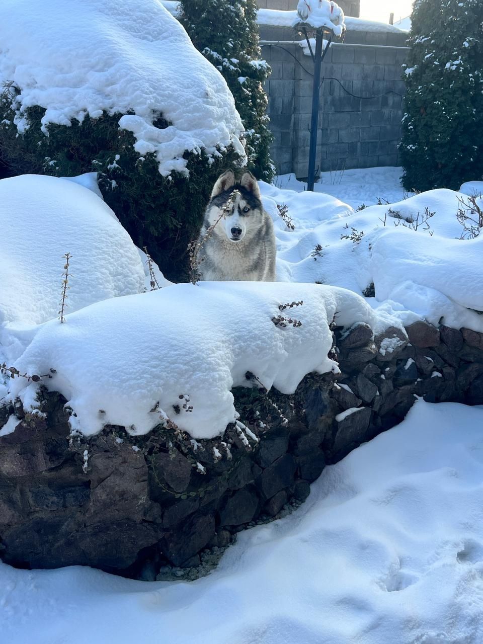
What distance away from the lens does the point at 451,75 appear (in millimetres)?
10602

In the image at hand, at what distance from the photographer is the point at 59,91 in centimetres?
459

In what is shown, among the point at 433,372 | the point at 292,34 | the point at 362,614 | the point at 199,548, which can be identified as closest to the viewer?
the point at 362,614

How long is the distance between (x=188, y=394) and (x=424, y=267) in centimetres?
244

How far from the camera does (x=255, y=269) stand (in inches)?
189

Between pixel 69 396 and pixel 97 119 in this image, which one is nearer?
pixel 69 396

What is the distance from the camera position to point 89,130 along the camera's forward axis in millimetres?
4590

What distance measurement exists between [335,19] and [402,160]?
10.9 ft

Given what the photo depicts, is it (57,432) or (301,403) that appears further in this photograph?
(301,403)

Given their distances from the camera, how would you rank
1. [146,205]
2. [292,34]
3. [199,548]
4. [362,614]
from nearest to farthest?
[362,614] < [199,548] < [146,205] < [292,34]

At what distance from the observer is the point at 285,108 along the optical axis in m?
11.6

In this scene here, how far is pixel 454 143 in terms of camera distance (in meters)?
10.8

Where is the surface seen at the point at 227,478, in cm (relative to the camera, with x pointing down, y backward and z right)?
(84, -294, -7)

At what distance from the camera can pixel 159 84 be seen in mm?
4777

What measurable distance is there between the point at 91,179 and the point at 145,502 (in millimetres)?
2974

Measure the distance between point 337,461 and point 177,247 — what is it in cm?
264

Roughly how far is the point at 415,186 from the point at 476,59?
2.62m

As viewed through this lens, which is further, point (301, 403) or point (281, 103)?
point (281, 103)

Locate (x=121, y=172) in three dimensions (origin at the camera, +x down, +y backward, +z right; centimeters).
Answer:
(-126, -459, -101)

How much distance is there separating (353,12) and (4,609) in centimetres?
2535

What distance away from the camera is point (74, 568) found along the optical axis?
8.77ft

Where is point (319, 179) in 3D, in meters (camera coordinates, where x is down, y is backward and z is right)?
(-3.17, -12.16, 1.74)

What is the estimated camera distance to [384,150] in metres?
13.5
